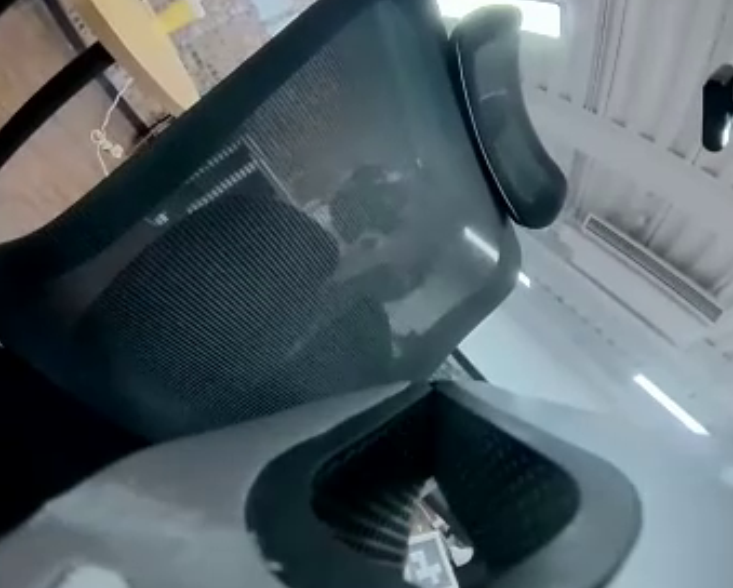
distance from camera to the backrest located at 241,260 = 0.26 metres.
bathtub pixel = Not in this picture.
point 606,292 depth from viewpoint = 2.36 metres.
